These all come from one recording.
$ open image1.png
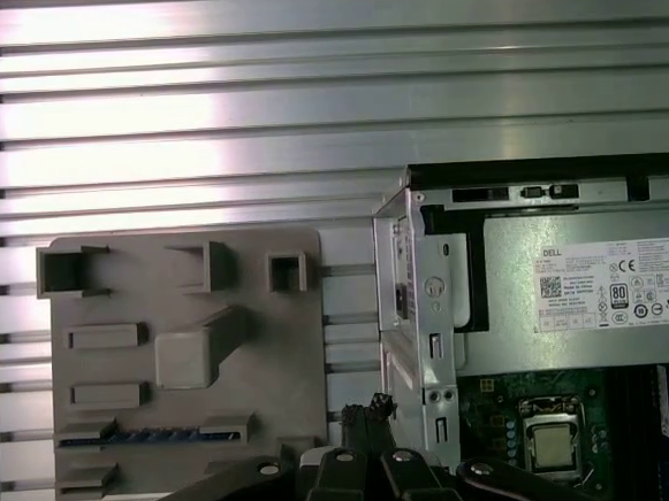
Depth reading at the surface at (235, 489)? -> 99 mm
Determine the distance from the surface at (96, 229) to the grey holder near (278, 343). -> 178 mm
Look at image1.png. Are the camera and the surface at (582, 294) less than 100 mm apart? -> no
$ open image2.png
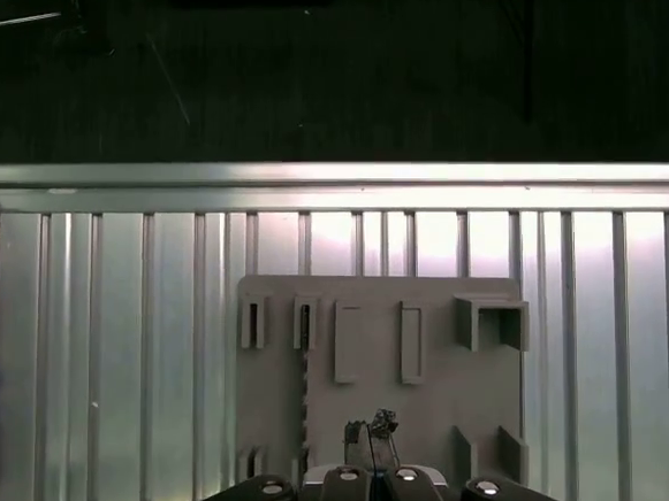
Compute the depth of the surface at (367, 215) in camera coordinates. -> 347 mm
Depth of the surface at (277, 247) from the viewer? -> 345 mm
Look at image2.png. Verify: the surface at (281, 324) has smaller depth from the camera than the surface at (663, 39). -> yes
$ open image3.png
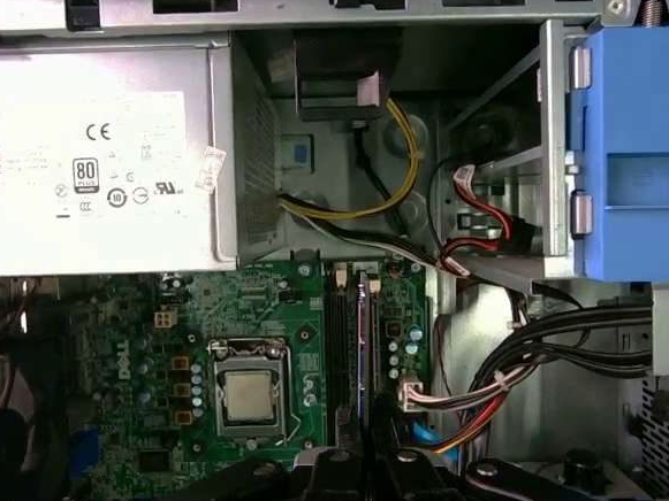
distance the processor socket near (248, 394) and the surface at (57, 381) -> 110 mm
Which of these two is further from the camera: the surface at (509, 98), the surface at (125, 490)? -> the surface at (125, 490)
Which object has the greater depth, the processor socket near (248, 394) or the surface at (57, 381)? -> the processor socket near (248, 394)
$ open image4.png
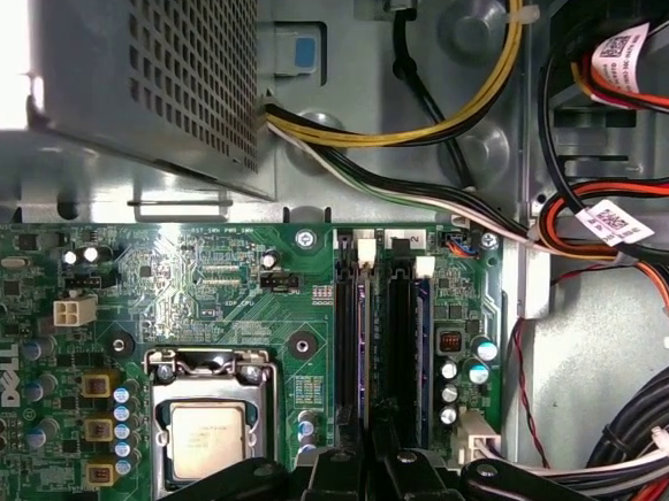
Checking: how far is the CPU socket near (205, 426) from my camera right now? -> 181 mm
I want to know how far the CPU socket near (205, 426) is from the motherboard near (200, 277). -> 60 mm
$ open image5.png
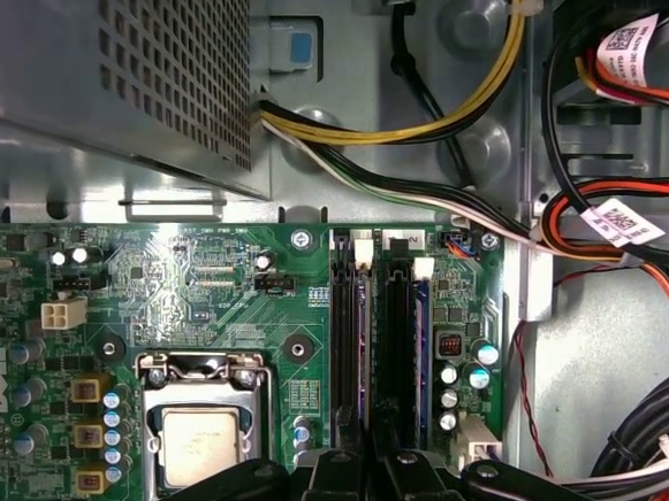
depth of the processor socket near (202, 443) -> 176 mm
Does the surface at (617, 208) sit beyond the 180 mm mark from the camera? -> no
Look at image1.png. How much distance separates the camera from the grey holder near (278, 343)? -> 369 mm
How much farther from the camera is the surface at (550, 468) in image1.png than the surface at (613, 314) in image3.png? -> 142 mm
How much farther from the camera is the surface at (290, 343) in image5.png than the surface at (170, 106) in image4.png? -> 104 mm
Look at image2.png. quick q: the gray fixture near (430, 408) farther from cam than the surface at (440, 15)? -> no
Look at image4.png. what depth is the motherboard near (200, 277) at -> 184 mm
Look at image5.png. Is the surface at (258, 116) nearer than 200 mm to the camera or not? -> yes
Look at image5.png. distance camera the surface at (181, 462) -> 177 mm
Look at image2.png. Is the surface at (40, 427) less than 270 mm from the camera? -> no
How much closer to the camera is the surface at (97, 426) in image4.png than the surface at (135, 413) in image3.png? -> 123 mm
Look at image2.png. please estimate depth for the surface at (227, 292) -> 344 mm
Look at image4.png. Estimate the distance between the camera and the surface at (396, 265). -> 166 mm
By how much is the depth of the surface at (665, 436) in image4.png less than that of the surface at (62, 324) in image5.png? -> 39 mm
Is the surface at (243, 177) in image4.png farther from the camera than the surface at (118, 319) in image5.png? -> no
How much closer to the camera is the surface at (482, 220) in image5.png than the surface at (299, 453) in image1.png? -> 190 mm
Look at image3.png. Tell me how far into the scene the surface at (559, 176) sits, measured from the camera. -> 148 mm
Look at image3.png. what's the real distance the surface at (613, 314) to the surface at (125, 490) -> 318 mm
